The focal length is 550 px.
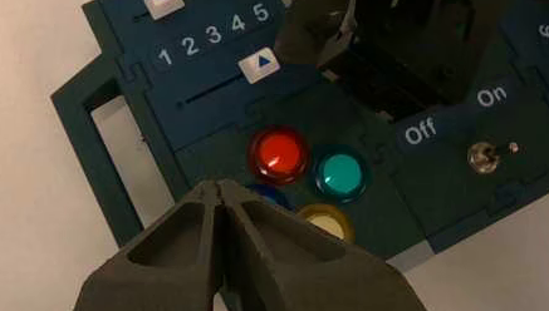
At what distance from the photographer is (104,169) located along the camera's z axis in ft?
0.927

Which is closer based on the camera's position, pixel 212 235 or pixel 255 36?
pixel 212 235

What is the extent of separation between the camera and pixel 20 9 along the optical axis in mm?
368

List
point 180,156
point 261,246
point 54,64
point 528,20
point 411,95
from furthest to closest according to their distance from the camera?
point 54,64 → point 528,20 → point 180,156 → point 411,95 → point 261,246

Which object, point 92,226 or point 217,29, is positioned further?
point 92,226

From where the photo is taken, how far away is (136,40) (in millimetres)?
293

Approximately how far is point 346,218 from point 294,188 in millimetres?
31

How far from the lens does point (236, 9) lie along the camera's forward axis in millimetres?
305

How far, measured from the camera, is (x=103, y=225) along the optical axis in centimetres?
36.2

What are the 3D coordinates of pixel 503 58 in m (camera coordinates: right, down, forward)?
(0.127, -0.056, 0.329)

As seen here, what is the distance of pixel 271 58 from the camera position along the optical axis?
0.295 m

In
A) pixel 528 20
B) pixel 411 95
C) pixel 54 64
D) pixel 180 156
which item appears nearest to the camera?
pixel 411 95

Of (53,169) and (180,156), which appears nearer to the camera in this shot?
(180,156)

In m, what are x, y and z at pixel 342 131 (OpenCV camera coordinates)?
(0.036, -0.014, 0.308)

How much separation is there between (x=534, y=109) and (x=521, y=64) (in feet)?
0.086

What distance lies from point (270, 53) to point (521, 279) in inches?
9.50

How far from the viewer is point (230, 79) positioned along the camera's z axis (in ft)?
0.984

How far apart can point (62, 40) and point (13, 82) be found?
46mm

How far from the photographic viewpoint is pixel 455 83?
0.184m

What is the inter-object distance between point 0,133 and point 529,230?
37.1cm

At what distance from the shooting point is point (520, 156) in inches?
12.72

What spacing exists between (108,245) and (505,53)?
27.1cm

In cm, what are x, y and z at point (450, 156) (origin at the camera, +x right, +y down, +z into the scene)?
(9.4, -0.1, 31.7)
